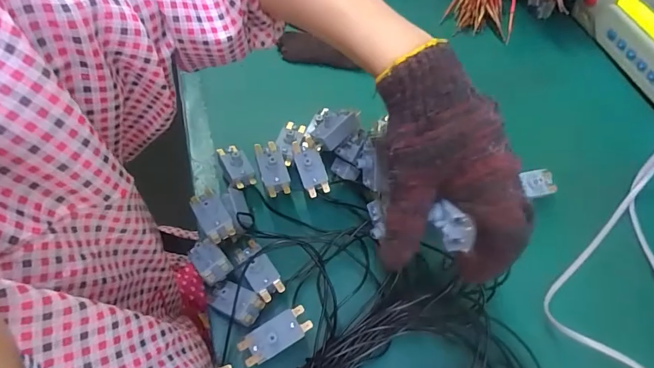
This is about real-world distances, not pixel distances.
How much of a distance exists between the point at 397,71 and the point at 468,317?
233mm

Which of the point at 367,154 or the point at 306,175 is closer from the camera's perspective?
the point at 367,154

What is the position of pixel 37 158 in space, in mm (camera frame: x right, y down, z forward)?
(-141, -12, 197)

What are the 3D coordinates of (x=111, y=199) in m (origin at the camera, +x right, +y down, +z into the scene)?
(-0.126, 0.009, 0.238)

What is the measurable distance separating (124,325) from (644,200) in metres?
0.514

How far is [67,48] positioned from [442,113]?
21.3 cm

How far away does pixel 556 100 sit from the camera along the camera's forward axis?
21.08 inches

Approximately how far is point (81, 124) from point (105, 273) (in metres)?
0.095

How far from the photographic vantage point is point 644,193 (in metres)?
0.446

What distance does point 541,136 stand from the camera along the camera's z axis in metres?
0.528

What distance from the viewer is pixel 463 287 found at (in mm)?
363

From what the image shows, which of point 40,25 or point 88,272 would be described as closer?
point 40,25

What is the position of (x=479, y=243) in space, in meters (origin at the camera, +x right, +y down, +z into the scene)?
(0.090, 0.035, 0.240)

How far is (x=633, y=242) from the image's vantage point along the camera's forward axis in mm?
432

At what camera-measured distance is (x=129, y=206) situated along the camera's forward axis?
0.256m

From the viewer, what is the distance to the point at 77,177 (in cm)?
21.5

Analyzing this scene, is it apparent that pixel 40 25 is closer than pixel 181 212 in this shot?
Yes

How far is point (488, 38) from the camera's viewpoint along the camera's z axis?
1.929 feet

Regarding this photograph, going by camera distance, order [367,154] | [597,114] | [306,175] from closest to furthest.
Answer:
1. [367,154]
2. [306,175]
3. [597,114]

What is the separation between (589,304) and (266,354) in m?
0.340

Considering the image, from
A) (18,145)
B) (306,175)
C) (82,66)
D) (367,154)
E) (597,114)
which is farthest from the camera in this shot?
(597,114)

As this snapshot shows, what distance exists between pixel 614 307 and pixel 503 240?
0.283 m

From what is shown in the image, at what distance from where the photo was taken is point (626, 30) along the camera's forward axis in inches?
20.24
